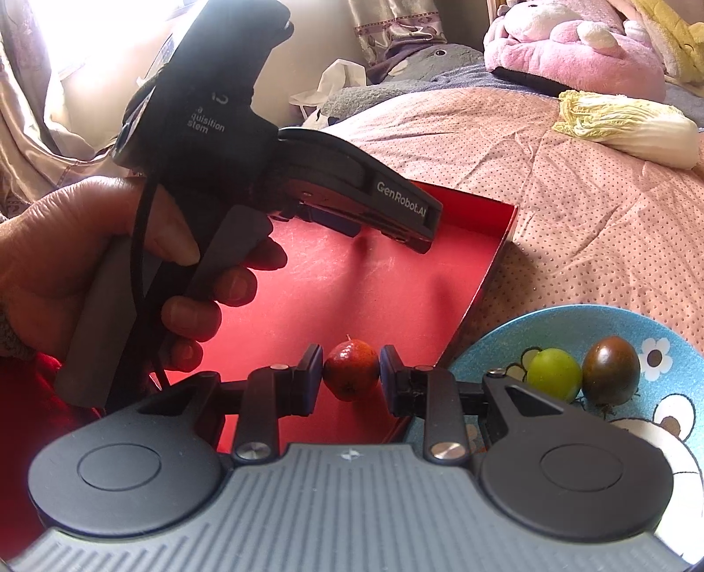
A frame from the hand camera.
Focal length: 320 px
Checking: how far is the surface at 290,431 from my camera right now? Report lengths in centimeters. 17 centimeters
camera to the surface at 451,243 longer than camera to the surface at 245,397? yes
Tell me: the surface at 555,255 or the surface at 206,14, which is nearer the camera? the surface at 206,14
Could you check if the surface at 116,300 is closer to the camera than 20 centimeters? yes
